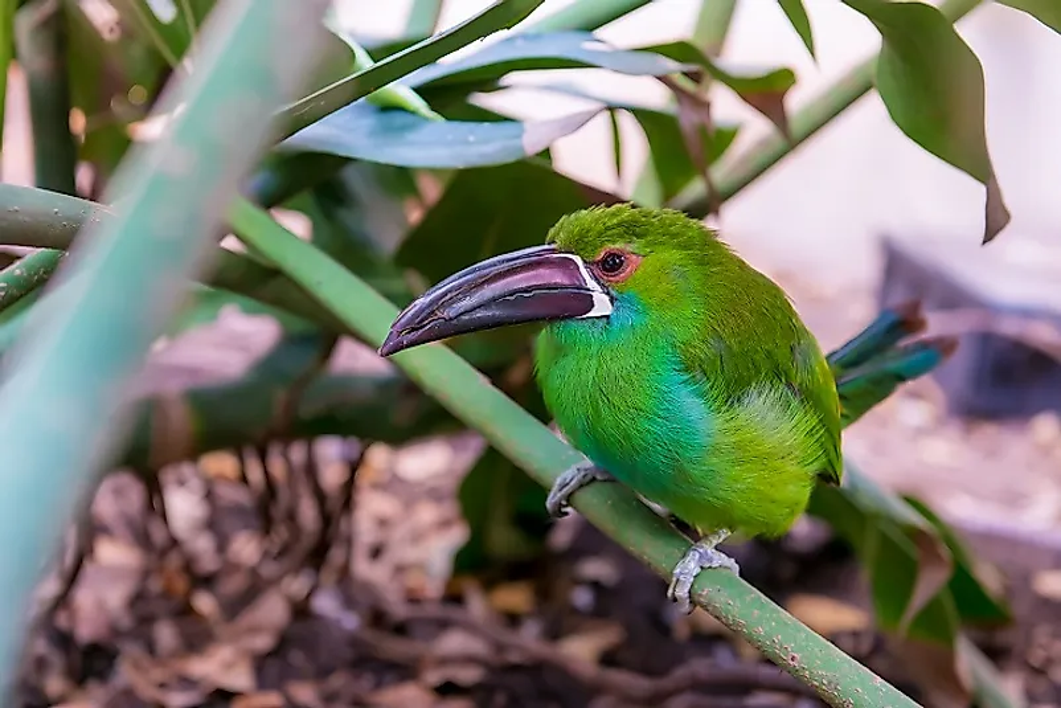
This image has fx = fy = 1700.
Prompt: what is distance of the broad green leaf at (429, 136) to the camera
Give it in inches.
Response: 22.4 inches

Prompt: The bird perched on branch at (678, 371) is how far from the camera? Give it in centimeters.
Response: 57.6 centimeters

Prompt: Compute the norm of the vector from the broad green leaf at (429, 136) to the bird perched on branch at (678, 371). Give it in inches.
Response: 4.5 inches

